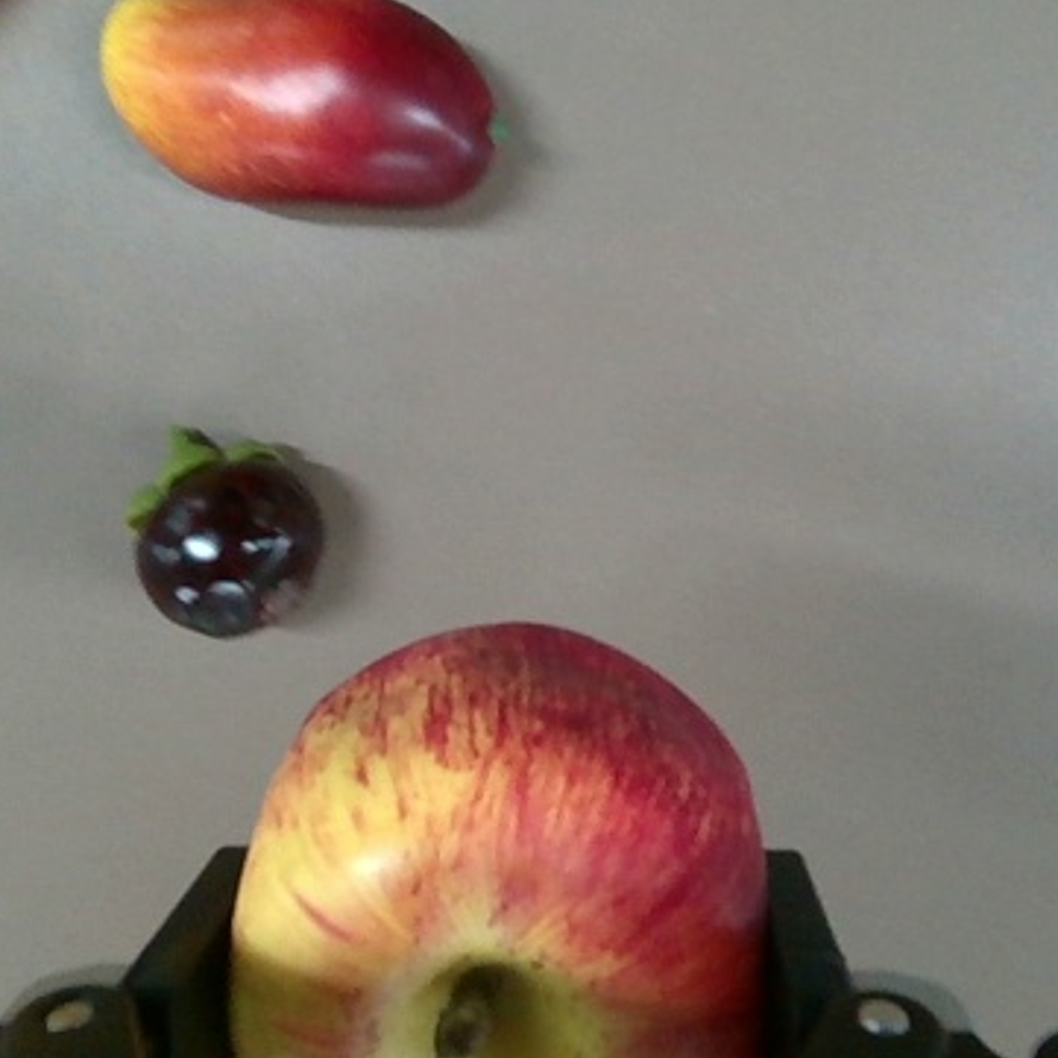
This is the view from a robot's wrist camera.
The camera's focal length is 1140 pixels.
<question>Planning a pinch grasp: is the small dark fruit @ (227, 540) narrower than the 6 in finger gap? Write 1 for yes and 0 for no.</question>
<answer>1</answer>
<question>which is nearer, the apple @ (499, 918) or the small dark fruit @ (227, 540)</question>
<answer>apple</answer>
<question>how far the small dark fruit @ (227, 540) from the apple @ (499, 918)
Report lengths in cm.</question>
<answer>25.4</answer>
